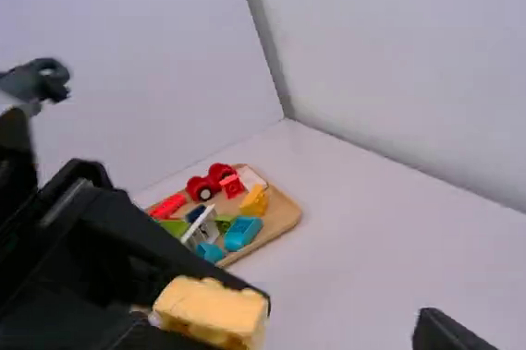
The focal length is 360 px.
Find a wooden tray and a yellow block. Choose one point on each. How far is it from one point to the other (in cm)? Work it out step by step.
Wooden tray: at (282, 216), depth ≈ 54.7 cm
Yellow block: at (222, 317), depth ≈ 11.7 cm
Difference in the image plane ≈ 2.2 cm
Depth difference = 54.7 - 11.7 = 43.0 cm
Straight-line distance = √(difference in the image plane² + depth difference²) = √(2.2² + 43.0²) = 43.1 cm
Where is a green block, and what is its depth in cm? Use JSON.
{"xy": [179, 227], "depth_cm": 53.1}
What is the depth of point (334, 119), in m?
0.746
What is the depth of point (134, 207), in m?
0.152
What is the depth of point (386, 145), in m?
0.629
